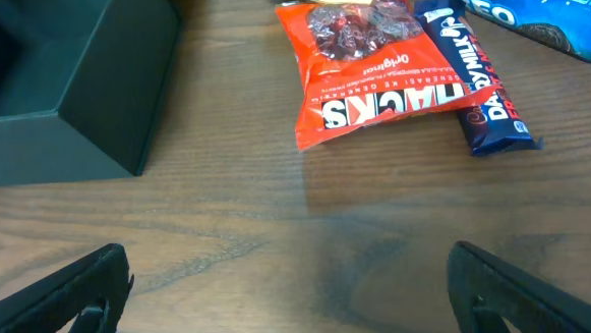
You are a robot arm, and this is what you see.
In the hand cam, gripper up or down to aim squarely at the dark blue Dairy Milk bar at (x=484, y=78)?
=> up
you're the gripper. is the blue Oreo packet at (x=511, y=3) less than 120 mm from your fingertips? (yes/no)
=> no
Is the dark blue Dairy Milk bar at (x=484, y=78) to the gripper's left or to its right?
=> right
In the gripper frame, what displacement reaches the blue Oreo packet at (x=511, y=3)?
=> right 157 mm, then up 68 mm, then forward 177 mm
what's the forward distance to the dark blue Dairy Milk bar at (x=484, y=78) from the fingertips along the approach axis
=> 135 mm
